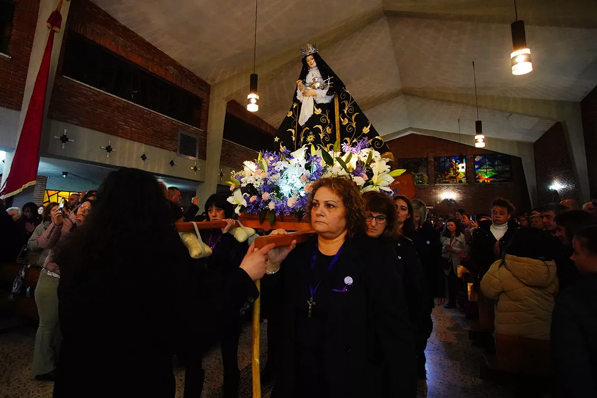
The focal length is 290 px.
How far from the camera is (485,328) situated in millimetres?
3541

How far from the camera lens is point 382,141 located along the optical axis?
8.13 ft

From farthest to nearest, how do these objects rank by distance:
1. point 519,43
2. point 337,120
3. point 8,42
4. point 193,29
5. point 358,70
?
point 358,70 > point 193,29 > point 8,42 > point 519,43 > point 337,120

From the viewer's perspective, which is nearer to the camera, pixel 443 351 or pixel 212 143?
pixel 443 351

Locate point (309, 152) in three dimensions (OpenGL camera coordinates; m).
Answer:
(0.08, 0.35, -2.19)

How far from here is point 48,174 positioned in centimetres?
894

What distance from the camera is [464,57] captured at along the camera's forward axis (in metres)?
7.80

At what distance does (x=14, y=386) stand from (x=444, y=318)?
5401mm

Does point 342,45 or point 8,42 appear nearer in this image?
point 8,42

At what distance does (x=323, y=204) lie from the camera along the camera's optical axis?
4.95ft

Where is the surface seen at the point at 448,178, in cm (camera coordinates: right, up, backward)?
(885, 122, -1728)

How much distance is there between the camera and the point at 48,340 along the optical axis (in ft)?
8.73

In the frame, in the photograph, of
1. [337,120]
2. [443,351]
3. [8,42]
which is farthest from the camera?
[8,42]

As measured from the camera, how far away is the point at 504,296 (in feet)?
8.43

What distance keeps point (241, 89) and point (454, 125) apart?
9903 millimetres

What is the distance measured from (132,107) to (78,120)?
1391mm

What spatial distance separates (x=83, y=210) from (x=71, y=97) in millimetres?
5217

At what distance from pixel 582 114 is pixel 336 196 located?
10553mm

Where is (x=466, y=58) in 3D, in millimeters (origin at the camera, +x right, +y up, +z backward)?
(4478, 3738, -7789)

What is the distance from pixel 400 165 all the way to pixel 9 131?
17.3m

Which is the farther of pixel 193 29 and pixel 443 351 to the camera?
pixel 193 29

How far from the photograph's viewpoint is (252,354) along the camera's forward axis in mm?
1499

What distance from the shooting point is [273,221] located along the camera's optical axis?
1955mm
